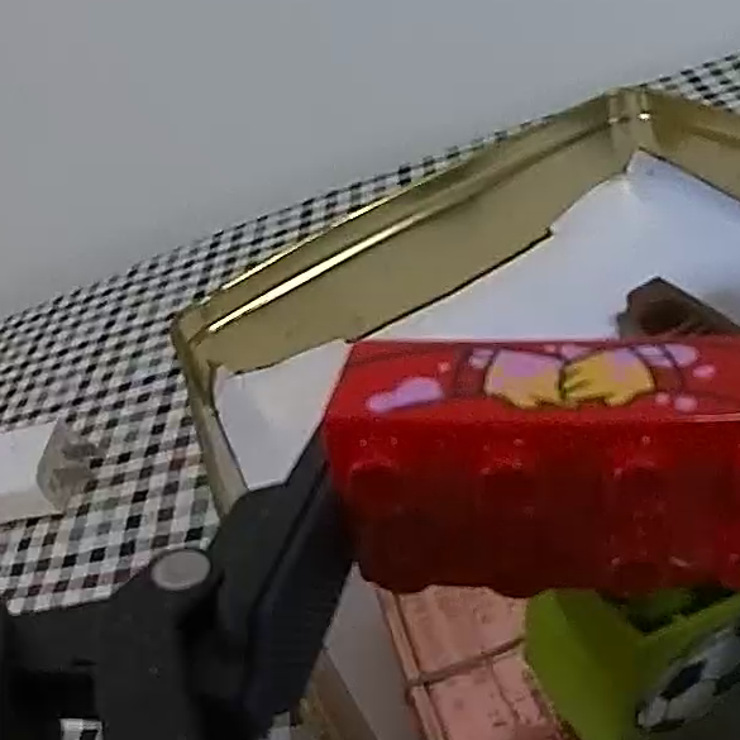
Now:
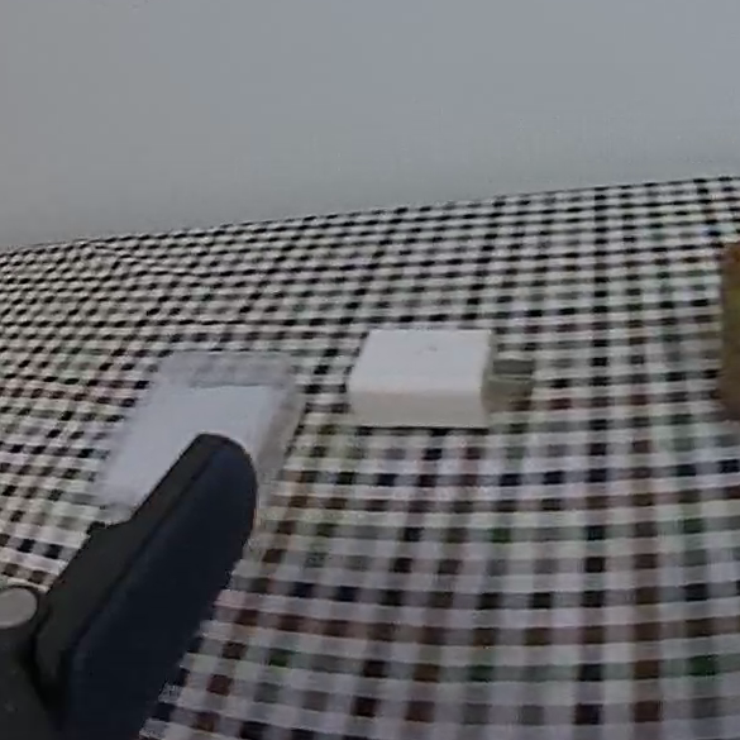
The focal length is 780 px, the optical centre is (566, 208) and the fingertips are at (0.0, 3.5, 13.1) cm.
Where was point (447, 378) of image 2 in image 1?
[17, 476]
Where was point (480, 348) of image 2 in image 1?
[44, 441]
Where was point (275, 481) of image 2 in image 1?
out of view
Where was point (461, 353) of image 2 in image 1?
[31, 449]
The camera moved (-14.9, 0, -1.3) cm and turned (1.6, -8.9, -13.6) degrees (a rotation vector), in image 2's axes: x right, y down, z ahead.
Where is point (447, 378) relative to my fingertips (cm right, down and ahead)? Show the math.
Same point in image 1: (17, 476)
Lens distortion: too large to triangulate
Depth by eye ≈ 27.4 cm
Right of the camera ≈ -4.3 cm
Down from the camera ≈ 6.1 cm
Offset = (right, down, depth) − fingertips = (-4.3, 6.1, 27.4) − (0.0, 3.5, 13.1) = (-4.3, 2.6, 14.3) cm
If I closed now, would that point be between the fingertips? no
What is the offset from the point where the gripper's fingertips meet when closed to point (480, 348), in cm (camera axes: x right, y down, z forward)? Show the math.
Same point in image 1: (44, 441)
Lens distortion: too large to triangulate
Depth by eye ≈ 29.3 cm
Right of the camera = (x − centre x) × depth ÷ focal length = (480 − 566) × 29.3 ÷ 780 = -3.2 cm
Down from the camera = (y − centre y) × depth ÷ focal length = (348 − 208) × 29.3 ÷ 780 = 5.3 cm
Offset = (right, down, depth) − fingertips = (-3.2, 5.3, 29.3) − (0.0, 3.5, 13.1) = (-3.2, 1.8, 16.2) cm
If I closed now, would that point be between the fingertips? no
